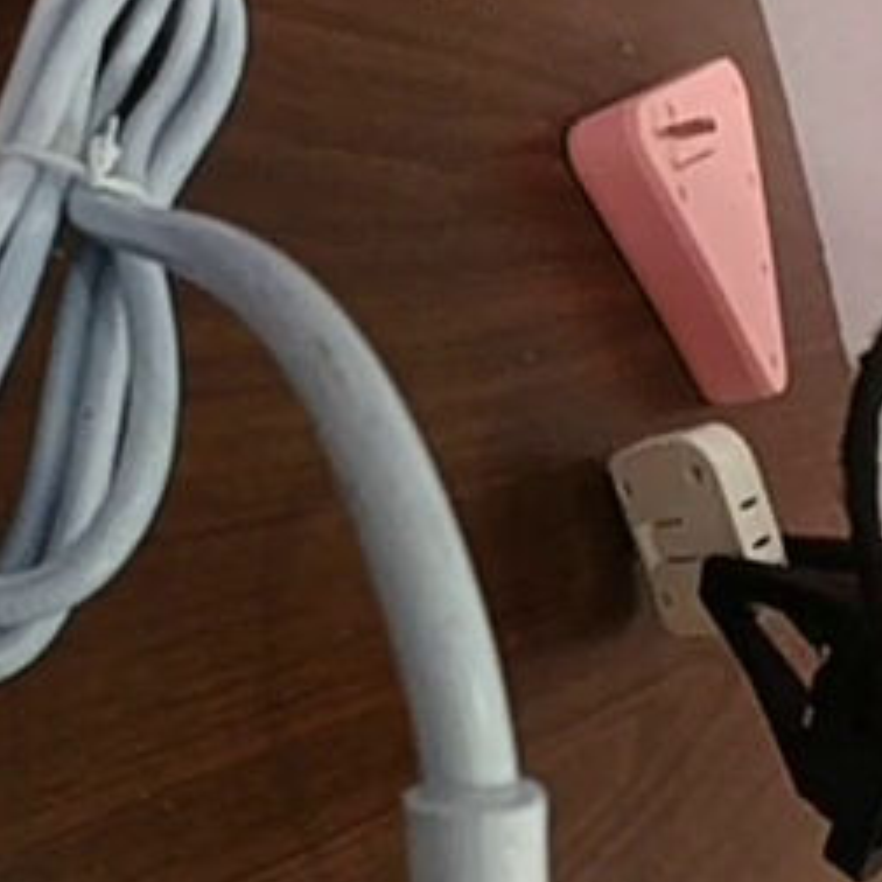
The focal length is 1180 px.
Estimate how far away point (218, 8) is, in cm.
21.0
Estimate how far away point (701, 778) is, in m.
0.423
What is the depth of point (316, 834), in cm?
26.0
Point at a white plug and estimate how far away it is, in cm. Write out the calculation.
Pixel: (691, 484)
Edges: (639, 550), (769, 507)
Apparent size = sqrt((769 - 639)**2 + (550 - 507)**2) = 137 px
Real size ~ 4.4 cm
Distance = focal length * real size / apparent size = 1180 * 4.4 / 137 = 37.9 cm
